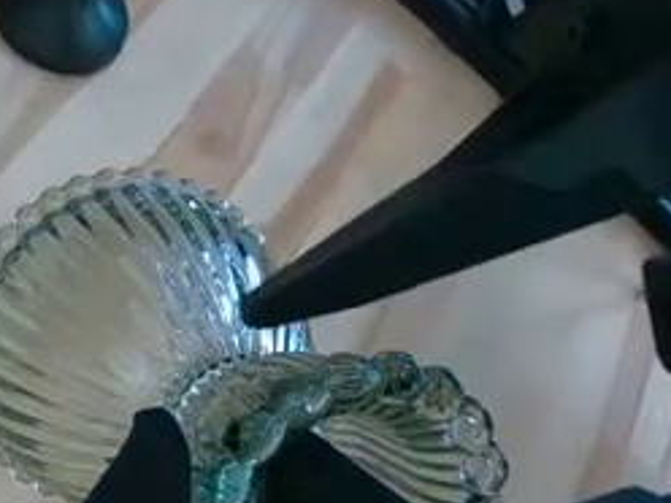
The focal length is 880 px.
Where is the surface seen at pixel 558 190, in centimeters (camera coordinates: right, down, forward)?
(2.8, -0.8, 12.5)

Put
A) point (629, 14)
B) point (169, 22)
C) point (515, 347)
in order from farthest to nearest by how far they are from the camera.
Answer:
point (515, 347), point (169, 22), point (629, 14)

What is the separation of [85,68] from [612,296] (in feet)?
1.122

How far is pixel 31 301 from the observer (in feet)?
0.497

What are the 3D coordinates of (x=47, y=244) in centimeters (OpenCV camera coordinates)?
(-5.3, -0.2, 15.6)

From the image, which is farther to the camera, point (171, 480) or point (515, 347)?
point (515, 347)

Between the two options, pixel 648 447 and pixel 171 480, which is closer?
pixel 171 480

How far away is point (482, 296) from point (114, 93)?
0.744ft

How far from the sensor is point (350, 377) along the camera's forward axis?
0.368ft

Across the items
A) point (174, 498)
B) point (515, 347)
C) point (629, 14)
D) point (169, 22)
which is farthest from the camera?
point (515, 347)

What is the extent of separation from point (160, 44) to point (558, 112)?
0.339 metres

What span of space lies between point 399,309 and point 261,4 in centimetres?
18.2

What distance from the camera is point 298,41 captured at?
49.7 centimetres

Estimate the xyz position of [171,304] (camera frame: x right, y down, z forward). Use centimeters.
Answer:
(-2.8, 0.9, 14.9)

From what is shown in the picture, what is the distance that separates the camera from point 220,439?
0.102 metres

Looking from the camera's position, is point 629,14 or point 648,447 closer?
point 629,14

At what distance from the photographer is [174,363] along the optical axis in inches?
5.53

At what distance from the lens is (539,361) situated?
0.511 metres

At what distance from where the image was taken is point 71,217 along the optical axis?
0.159 metres

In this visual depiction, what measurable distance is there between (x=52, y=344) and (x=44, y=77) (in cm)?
27.8

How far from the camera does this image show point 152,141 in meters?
0.415

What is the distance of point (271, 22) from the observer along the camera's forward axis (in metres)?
0.491
